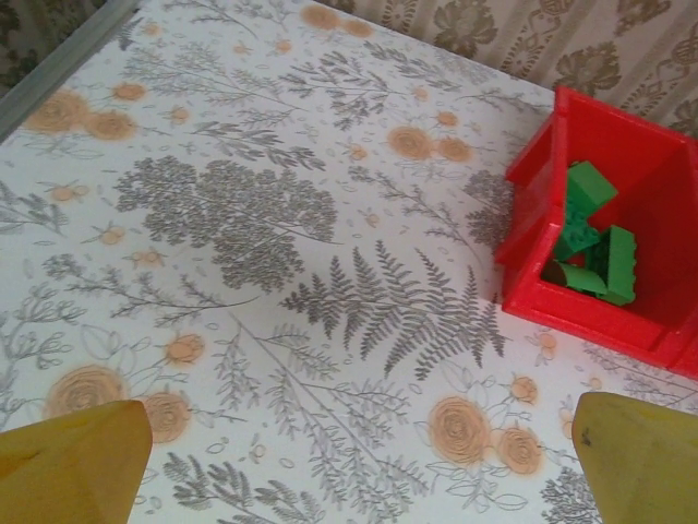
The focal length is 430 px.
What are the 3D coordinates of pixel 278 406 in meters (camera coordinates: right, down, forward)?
(-0.044, 0.085, 0.249)

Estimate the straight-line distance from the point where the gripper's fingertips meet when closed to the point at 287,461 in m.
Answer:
0.167

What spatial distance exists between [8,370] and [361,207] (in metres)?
0.242

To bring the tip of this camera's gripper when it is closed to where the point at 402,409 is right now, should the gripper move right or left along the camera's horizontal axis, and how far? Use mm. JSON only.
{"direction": "right", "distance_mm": 29}

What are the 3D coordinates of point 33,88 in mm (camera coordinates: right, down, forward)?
(-269, -146, 355)

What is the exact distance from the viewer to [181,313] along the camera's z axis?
0.865 ft

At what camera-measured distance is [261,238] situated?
30.0 centimetres

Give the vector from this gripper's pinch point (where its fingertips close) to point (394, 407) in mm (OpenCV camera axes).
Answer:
(24, 55, 169)

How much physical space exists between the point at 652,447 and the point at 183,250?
0.892 feet

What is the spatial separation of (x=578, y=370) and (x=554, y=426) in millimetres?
48

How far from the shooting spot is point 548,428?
277 mm

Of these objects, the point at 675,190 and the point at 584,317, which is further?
the point at 675,190

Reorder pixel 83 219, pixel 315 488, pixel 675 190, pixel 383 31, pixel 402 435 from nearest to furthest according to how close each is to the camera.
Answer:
pixel 315 488 < pixel 402 435 < pixel 83 219 < pixel 675 190 < pixel 383 31

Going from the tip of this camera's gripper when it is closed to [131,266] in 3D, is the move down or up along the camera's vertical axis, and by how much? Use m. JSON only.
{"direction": "up", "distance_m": 0.032}

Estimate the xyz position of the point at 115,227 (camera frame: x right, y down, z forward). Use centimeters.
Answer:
(-15.9, -2.3, 28.2)

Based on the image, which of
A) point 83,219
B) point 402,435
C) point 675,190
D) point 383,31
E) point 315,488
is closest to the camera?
point 315,488

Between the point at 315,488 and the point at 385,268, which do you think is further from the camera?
the point at 385,268

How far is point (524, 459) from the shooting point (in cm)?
26.4

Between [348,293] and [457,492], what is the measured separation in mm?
139

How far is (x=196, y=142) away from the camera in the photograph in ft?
1.079

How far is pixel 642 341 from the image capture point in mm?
282

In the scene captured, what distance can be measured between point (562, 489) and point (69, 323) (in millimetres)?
314

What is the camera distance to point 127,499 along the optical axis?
8.7 cm

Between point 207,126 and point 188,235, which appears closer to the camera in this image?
point 188,235

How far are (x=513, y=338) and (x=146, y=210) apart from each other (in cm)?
27.3

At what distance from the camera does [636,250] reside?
1.101ft

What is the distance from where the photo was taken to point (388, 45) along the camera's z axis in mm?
440
